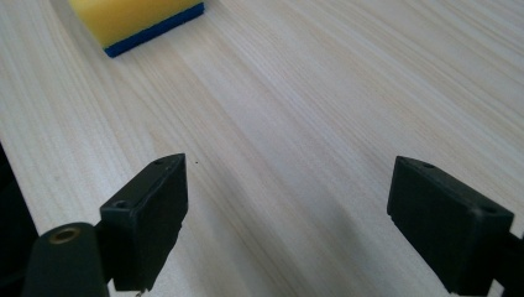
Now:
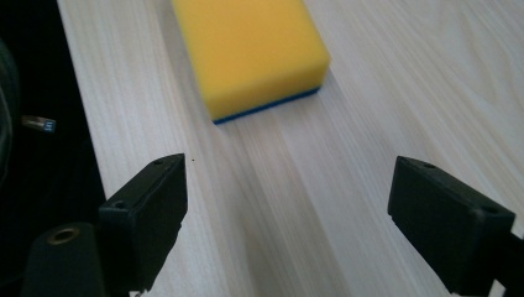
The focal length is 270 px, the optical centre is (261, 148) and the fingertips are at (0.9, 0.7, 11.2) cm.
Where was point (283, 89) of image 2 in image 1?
[163, 3]
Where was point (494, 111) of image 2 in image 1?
out of view
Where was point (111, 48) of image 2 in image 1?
out of view
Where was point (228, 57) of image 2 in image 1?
out of view
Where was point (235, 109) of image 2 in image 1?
[122, 31]
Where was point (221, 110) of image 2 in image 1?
[107, 34]
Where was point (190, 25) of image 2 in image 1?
out of view
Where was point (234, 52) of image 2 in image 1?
out of view
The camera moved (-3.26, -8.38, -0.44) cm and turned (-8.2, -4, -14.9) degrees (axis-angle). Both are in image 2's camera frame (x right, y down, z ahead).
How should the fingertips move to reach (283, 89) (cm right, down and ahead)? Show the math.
In image 1: (163, 3)
Lens distortion: small
With the camera's turn undone = (163, 3) rotated by (8.2, 4, 14.9) degrees = (224, -68)
Parallax in y = -68 - 89 = -157 px
Pixels from centre = -68 - 148 = -216 px
Depth = (focal length · move down - pixels from centre · move ahead) / parallax = (270 · (-8.38) - (-216) · (-0.44)) / (-157) = (-2262.6 - 95.04) / (-157) = -2357.64 / (-157) = 15.0 cm
Right of the camera = (x - centre x) · depth / focal length = (283 - 261) · 15.0 / 270 = 1.2 cm
Down from the camera = (y - centre y) · depth / focal length = (89 - 148) · 15.0 / 270 = -3.3 cm
From the fingertips = (right, down, depth) - fingertips = (1.2, -3.3, 15.0) - (0.9, 0.7, 11.2) = (0.3, -4.0, 3.8) cm
Would the fingertips close on that exact spot? no
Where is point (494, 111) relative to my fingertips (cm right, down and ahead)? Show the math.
In image 1: out of view, so can't triangulate
Depth ≈ 16.3 cm
Right of the camera ≈ 14.3 cm
Down from the camera ≈ -2.2 cm
From the fingertips = (right, down, depth) - fingertips = (14.3, -2.2, 16.3) - (0.9, 0.7, 11.2) = (13.4, -2.9, 5.1) cm
Would the fingertips close on that exact spot? no
